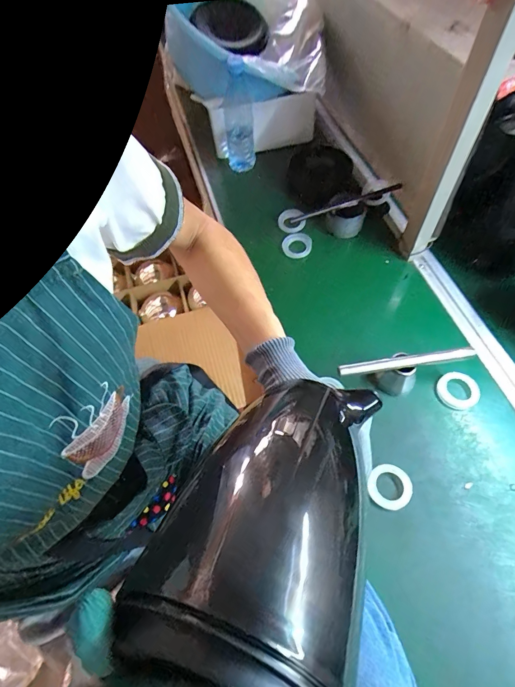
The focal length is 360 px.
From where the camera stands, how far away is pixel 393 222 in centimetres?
75.3

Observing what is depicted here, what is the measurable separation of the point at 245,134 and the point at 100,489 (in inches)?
31.26

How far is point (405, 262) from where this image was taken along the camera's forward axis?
27.30 inches

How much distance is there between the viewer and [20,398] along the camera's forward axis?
0.790 ft

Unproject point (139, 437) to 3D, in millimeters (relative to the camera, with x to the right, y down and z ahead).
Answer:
(-136, 109, 413)

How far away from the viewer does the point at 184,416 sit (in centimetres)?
45.1

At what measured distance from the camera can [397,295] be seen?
0.654 meters

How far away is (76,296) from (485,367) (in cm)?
59.1

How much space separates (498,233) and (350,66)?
1.572 feet

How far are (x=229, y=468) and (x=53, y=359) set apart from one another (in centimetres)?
18.3

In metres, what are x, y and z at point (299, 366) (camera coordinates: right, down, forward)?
(0.040, 0.021, 0.335)

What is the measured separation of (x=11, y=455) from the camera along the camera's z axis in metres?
0.251

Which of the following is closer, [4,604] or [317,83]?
[4,604]

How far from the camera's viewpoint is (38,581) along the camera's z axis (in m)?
0.381

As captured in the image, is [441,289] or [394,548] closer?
[394,548]

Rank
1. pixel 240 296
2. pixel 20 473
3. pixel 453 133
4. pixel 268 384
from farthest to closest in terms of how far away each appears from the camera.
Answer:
pixel 453 133 → pixel 240 296 → pixel 268 384 → pixel 20 473

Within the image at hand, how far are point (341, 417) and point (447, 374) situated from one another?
362 mm

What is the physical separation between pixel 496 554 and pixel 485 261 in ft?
2.031

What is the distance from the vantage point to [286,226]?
749 mm

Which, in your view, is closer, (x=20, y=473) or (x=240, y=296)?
(x=20, y=473)

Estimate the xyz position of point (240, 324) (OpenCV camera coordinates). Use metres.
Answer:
(-0.018, -0.020, 0.375)

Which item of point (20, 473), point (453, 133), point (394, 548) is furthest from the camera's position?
point (453, 133)

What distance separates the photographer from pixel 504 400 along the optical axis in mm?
548
